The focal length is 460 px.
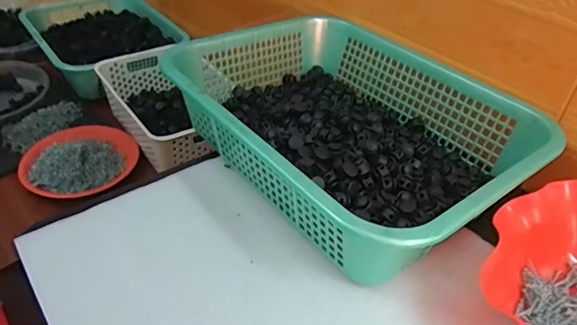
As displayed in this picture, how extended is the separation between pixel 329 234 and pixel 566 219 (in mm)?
233

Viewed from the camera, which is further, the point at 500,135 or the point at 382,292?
the point at 500,135

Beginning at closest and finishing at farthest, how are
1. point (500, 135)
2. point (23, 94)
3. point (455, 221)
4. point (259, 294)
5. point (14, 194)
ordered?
1. point (455, 221)
2. point (259, 294)
3. point (500, 135)
4. point (14, 194)
5. point (23, 94)

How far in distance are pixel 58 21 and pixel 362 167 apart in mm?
1052

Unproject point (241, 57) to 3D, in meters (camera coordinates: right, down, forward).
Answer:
(-0.064, -0.143, 0.617)

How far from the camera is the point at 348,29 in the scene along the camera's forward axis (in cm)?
65.9

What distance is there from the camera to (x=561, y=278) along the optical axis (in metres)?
0.423

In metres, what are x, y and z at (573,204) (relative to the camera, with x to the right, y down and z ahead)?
(0.276, 0.041, 0.443)

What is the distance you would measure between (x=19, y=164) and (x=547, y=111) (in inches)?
32.79

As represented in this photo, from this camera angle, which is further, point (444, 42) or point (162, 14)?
point (162, 14)

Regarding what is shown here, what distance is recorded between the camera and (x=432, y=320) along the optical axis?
1.333ft

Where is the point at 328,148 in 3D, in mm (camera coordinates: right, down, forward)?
(43, -16, 493)

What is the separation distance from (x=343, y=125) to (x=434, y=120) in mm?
124

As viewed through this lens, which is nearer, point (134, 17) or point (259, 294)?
point (259, 294)

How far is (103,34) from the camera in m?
1.186

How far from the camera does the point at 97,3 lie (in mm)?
1221

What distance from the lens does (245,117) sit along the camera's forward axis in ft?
1.908

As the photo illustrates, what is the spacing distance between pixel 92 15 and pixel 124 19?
0.101m

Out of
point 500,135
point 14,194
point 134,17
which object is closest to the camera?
point 500,135

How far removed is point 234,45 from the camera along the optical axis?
1.978ft

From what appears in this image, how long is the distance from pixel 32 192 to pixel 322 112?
525 mm

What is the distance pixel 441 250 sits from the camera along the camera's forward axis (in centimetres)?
45.9

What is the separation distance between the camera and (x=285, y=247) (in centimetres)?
46.3
